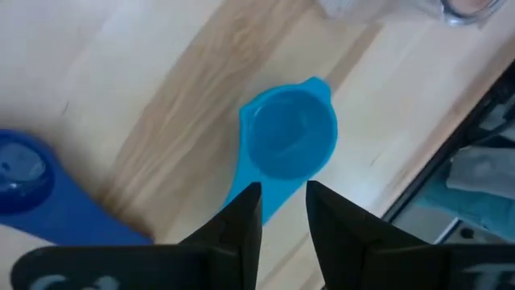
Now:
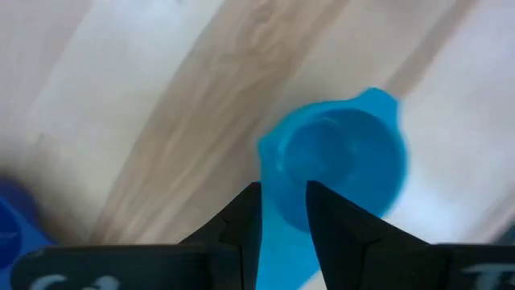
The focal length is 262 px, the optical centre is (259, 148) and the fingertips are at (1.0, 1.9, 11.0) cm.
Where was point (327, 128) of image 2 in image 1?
[284, 104]
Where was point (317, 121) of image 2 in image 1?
[279, 98]
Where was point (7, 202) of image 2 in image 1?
[33, 149]
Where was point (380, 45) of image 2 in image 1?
[320, 50]
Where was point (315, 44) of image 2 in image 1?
[276, 48]
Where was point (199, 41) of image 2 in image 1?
[195, 40]
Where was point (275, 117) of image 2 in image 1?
[248, 97]
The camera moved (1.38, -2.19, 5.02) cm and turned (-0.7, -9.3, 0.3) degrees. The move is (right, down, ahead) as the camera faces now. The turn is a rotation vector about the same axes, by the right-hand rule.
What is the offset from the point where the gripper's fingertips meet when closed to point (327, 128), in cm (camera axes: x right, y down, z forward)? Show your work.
In image 1: (284, 104)
Lens distortion: small
With the camera's turn undone = (284, 104) rotated by (0.7, 9.3, -0.3) degrees = (328, 99)
Disparity in y = 99 - 128 = -29 px
Pixels from centre = 99 - 148 = -49 px
Depth = (focal length * move down - pixels from centre * move ahead) / disparity = (262 * (-2.19) - (-49) * 5.02) / (-29) = (-573.78 - (-245.98)) / (-29) = -327.8 / (-29) = 11.3 cm
Right of the camera = (x - centre x) * depth / focal length = (327 - 259) * 11.3 / 262 = 2.9 cm
Down from the camera = (y - centre y) * depth / focal length = (128 - 148) * 11.3 / 262 = -0.9 cm
Offset = (right, down, depth) - fingertips = (2.9, -0.9, 11.3) - (1.0, 1.9, 11.0) = (1.9, -2.8, 0.3) cm
Between the fingers? no
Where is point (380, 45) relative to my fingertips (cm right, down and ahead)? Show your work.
In image 1: (320, 50)
Lens distortion: small
With the camera's turn undone = (320, 50) rotated by (0.7, 9.3, -0.3) degrees = (367, 41)
Disparity in x = 367 - 380 = -13 px
Pixels from centre = 367 - 259 = 108 px
Depth = (focal length * move right - pixels from centre * move ahead) / disparity = (262 * 1.38 - 108 * 5.02) / (-13) = (361.56 - 542.16) / (-13) = -180.6 / (-13) = 13.9 cm
Right of the camera = (x - centre x) * depth / focal length = (380 - 259) * 13.9 / 262 = 6.4 cm
Down from the camera = (y - centre y) * depth / focal length = (45 - 148) * 13.9 / 262 = -5.5 cm
Offset = (right, down, depth) - fingertips = (6.4, -5.5, 13.9) - (1.0, 1.9, 11.0) = (5.4, -7.4, 2.9) cm
Between the fingers? no
